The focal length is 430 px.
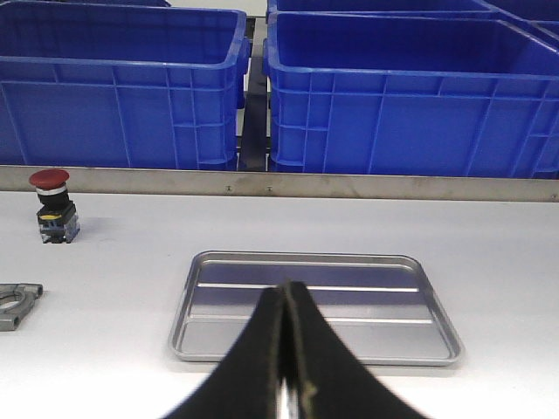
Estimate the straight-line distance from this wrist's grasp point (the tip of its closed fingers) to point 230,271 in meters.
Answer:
0.326

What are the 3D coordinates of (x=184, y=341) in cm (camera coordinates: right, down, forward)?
(-8.0, 11.5, 34.9)

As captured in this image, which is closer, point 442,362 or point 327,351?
point 327,351

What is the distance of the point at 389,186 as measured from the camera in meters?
0.576

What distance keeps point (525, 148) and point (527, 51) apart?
0.189 m

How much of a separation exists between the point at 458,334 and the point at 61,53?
0.773 metres

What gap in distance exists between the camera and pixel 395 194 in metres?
0.581

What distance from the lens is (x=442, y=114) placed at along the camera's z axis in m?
0.522

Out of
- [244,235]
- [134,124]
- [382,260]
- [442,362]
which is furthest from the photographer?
[134,124]

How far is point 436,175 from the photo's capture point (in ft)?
1.880

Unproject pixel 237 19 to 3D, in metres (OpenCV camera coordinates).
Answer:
(-0.077, -0.303, 0.720)

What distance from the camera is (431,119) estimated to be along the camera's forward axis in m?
0.526

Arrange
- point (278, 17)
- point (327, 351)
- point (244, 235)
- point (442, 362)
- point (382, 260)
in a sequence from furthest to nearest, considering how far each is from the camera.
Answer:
1. point (278, 17)
2. point (244, 235)
3. point (382, 260)
4. point (442, 362)
5. point (327, 351)

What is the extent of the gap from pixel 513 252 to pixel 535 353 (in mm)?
157

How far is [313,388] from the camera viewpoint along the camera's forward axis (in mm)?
69

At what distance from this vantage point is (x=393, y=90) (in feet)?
1.656

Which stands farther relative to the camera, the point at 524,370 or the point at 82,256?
the point at 82,256

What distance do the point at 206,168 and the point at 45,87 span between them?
213 millimetres

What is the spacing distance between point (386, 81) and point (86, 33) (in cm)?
54.8

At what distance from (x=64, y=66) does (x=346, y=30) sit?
1.450ft

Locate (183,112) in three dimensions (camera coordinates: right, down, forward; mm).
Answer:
(-124, -110, 536)

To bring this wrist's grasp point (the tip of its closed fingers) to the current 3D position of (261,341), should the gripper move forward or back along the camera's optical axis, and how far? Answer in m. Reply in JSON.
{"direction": "back", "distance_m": 0.033}

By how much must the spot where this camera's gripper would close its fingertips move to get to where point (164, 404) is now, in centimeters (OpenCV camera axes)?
(-8.2, 10.9, 18.1)

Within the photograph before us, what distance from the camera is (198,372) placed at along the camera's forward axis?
323 mm

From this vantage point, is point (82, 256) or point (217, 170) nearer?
point (82, 256)

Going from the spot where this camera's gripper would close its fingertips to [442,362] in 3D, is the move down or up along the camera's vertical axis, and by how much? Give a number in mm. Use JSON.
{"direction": "down", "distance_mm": 94}

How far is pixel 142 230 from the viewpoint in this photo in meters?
0.507
